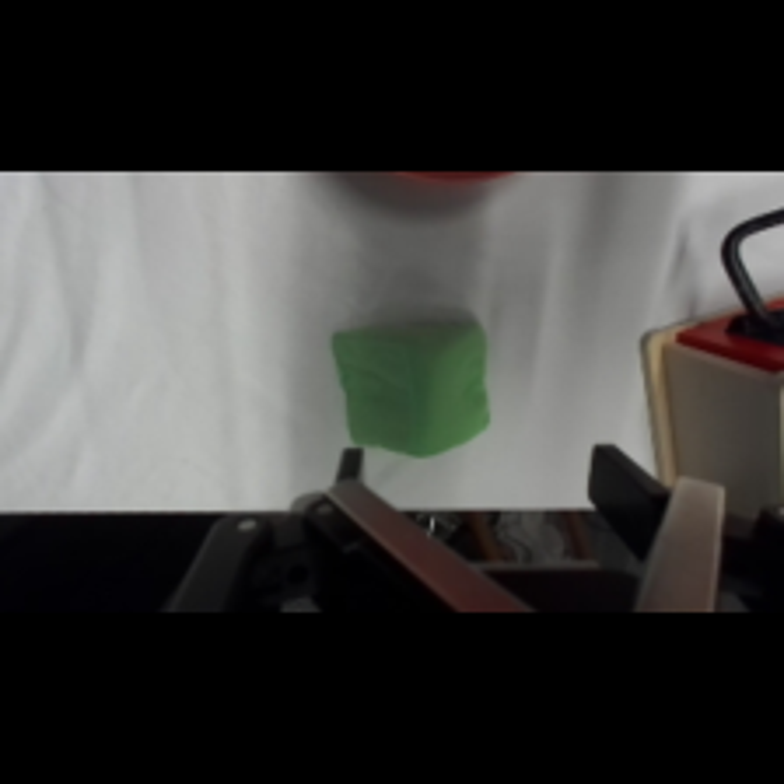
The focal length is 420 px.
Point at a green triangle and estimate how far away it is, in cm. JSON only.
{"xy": [414, 386], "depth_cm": 25.5}
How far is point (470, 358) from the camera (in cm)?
27.3
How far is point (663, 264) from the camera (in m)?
0.277
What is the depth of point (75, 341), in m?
0.276
